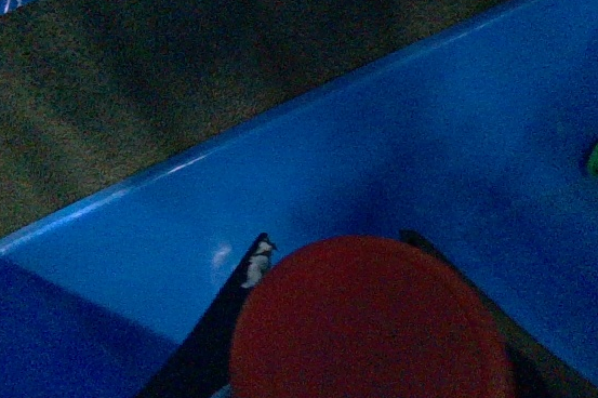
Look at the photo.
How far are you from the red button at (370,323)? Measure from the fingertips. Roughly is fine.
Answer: Around 0.04 m, I'd say.
